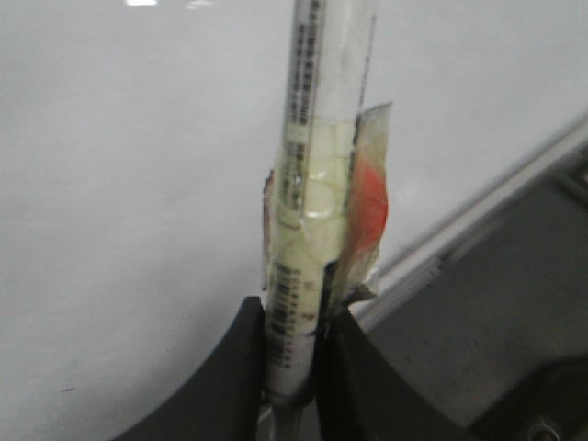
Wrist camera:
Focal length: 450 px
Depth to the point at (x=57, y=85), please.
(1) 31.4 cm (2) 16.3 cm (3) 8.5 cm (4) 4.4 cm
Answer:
(2)
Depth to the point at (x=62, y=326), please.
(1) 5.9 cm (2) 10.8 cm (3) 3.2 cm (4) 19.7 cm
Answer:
(4)
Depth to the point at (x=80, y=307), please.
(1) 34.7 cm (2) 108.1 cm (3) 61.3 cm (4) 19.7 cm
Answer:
(4)
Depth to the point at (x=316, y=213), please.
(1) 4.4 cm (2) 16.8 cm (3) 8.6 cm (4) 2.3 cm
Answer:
(3)
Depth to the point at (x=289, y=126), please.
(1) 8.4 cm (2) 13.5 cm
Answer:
(1)
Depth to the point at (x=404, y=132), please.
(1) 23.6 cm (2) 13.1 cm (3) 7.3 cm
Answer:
(1)
